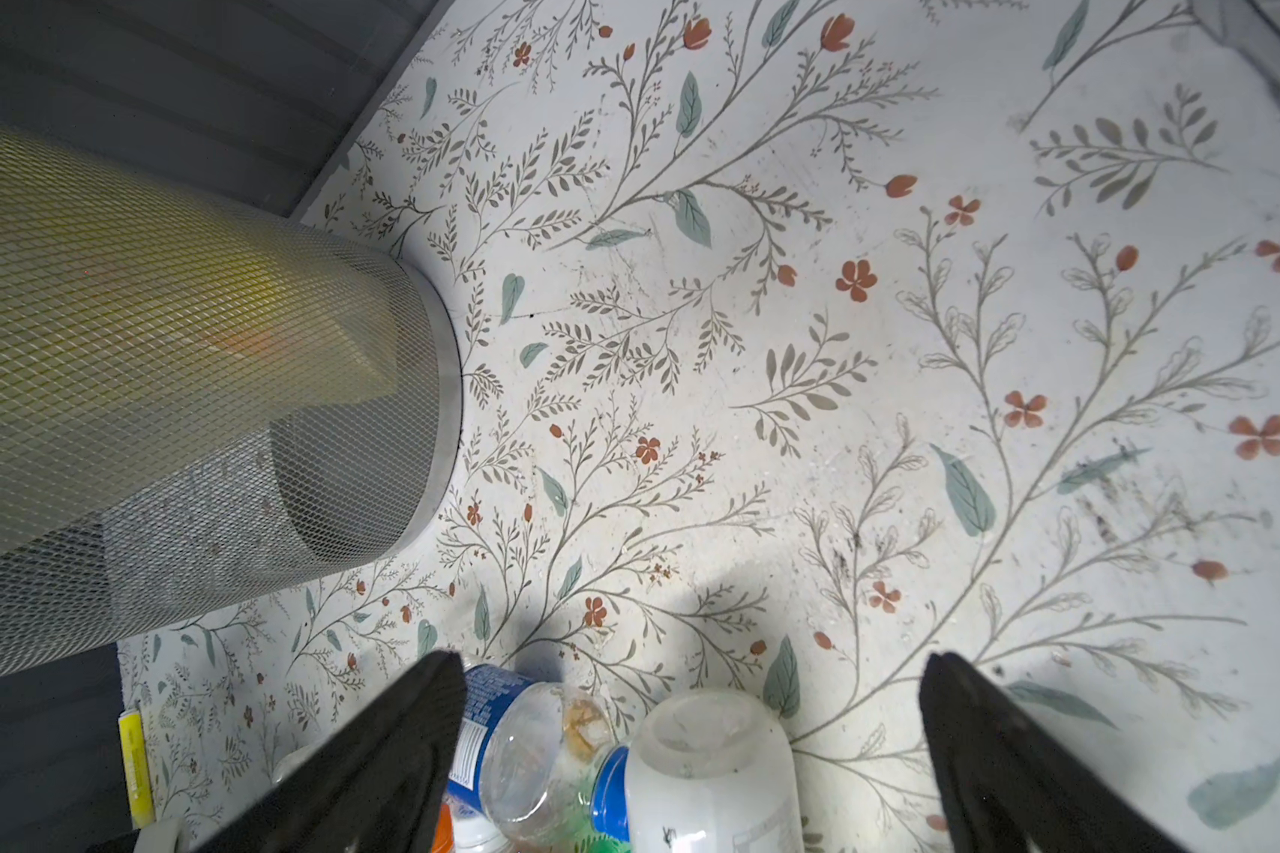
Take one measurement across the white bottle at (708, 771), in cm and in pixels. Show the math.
Real size ≈ 6.5 cm
Edges: (624, 771), (794, 771)
Size in pixels = 794 - 624 = 170 px
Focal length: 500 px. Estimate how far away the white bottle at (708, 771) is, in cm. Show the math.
Depth = focal length × real size / size in pixels = 500 × 6.5 / 170 = 19.1 cm
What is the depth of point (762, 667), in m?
0.232
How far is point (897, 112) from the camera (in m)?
0.212
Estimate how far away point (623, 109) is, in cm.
28.0
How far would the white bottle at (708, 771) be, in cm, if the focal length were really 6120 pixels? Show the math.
Depth = focal length × real size / size in pixels = 6120 × 6.5 / 170 = 234.0 cm
